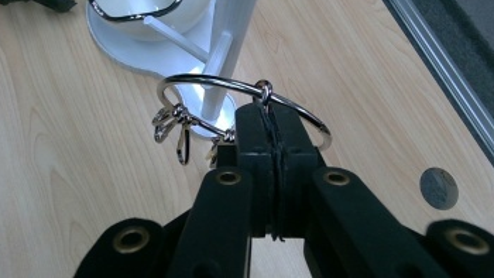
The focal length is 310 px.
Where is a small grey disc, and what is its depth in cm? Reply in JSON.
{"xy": [438, 188], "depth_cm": 36.6}
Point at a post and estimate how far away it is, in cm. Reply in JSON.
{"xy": [237, 3], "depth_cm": 14.1}
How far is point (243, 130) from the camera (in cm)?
9.2
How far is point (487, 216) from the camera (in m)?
0.36
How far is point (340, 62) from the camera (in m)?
0.40
